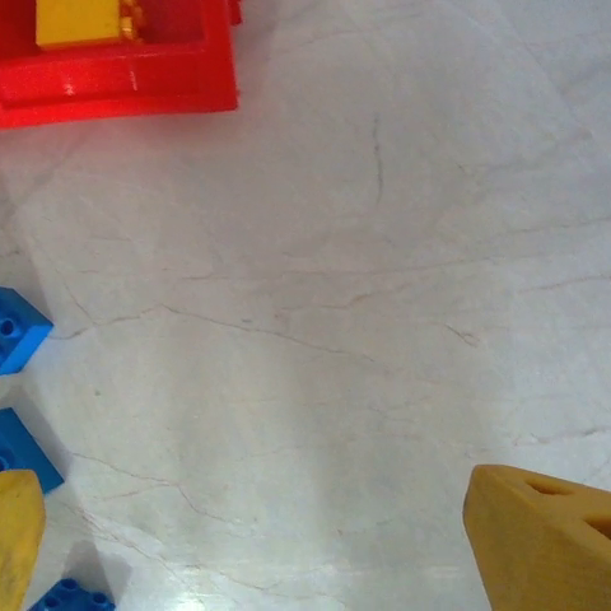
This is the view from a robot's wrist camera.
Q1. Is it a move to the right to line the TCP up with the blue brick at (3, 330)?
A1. No

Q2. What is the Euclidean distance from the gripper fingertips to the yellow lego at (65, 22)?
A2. Around 22.2 cm

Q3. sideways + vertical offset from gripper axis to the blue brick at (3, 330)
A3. 11.5 cm left and 4.0 cm down

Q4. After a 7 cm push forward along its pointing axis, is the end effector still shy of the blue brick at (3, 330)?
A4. Yes

